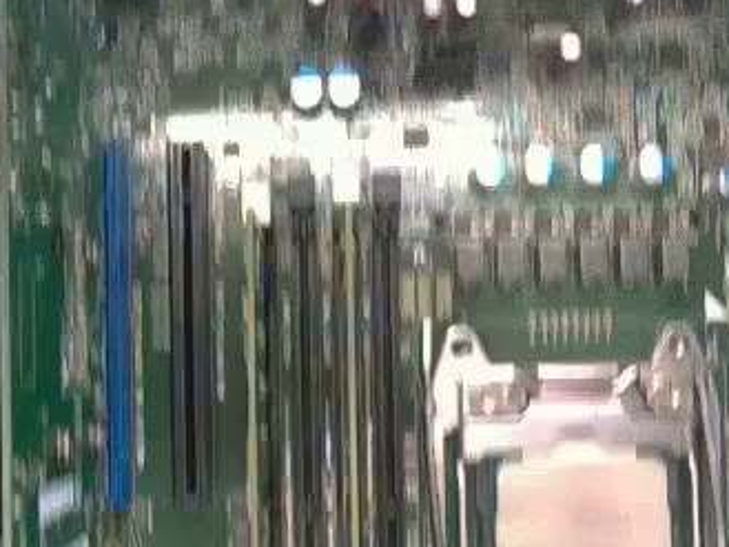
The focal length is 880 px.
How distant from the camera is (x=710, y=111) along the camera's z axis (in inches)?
9.08

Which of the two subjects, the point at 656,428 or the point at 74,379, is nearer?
the point at 74,379

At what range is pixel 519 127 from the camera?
229 millimetres

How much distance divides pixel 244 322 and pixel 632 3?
129mm

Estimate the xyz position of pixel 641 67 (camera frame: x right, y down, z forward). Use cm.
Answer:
(7.2, -5.3, 23.2)

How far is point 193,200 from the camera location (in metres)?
0.221

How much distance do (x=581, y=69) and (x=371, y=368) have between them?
9.4cm

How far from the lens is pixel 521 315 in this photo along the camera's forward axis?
0.223 meters

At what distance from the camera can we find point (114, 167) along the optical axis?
0.712ft

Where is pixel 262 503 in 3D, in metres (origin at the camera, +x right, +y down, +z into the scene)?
(-0.025, 0.057, 0.215)

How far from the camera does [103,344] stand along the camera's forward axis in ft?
0.671

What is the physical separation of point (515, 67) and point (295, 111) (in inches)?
2.27

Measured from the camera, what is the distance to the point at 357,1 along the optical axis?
0.753 ft

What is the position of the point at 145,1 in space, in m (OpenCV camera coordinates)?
(-0.056, -0.069, 0.231)

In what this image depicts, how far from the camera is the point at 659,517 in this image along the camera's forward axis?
21.2 centimetres

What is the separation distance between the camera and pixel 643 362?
0.726 ft

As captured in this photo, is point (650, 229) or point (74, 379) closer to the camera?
point (74, 379)

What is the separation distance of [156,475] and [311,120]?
9.8 centimetres

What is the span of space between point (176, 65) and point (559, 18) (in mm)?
99

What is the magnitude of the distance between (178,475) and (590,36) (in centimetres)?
15.4

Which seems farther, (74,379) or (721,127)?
(721,127)
